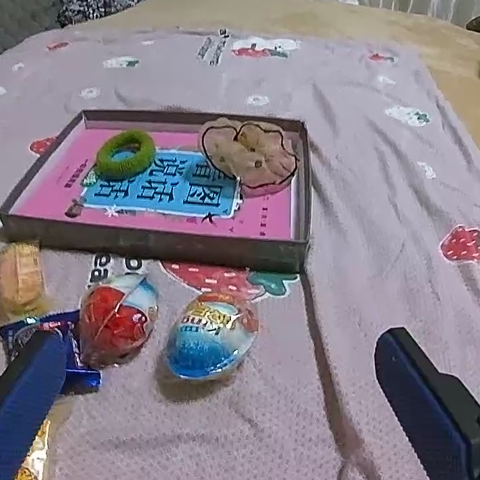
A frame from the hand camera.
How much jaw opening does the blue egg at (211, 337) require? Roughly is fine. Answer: Somewhere near 5 centimetres.
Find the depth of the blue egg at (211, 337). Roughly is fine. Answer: It's roughly 24 centimetres from the lens.
